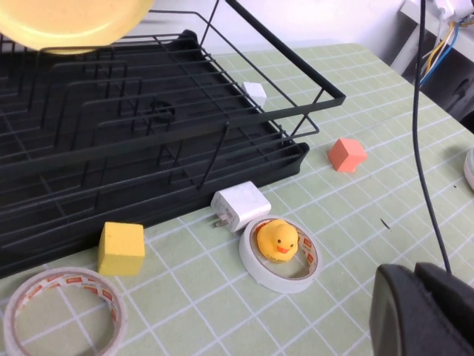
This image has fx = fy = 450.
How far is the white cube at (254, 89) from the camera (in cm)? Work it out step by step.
True size ≈ 4.2 cm
Opposite edges: (247, 82), (265, 100)
Apparent size = √((265 - 247)² + (100 - 82)²) = 25 px
Depth = focal length · true size / apparent size = 450 · 4.2 / 25 = 75.6 cm
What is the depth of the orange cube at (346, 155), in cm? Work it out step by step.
True size ≈ 5.7 cm
Opposite edges: (334, 169), (358, 142)
Apparent size = √((358 - 334)² + (169 - 142)²) = 36 px
Depth = focal length · true size / apparent size = 450 · 5.7 / 36 = 71.2 cm
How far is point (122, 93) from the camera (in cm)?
59.2
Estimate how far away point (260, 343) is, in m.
0.430
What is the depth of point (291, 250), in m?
0.499
